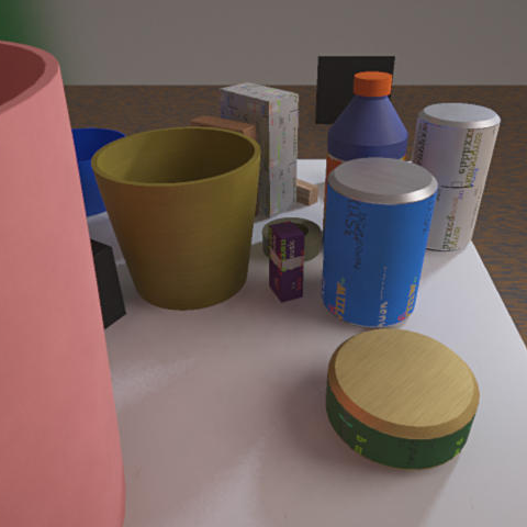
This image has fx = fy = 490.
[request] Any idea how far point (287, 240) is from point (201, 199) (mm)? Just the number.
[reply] 76
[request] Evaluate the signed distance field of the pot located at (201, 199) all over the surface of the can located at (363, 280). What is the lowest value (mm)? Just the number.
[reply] 53
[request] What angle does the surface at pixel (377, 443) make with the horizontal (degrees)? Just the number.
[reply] 90
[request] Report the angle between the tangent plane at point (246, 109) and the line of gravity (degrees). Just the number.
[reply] 0
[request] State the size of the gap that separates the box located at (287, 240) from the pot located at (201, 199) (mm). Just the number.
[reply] 14
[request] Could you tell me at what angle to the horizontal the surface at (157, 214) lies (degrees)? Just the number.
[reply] 84
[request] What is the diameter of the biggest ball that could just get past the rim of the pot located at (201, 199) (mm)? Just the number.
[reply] 119
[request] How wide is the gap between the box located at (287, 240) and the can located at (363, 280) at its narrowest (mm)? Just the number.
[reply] 15
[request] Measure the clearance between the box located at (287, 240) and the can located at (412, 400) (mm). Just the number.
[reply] 86
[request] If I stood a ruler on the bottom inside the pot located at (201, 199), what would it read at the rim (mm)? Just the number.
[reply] 109
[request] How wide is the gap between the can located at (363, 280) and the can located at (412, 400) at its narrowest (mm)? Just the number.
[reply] 33
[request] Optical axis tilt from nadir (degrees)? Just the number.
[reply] 57
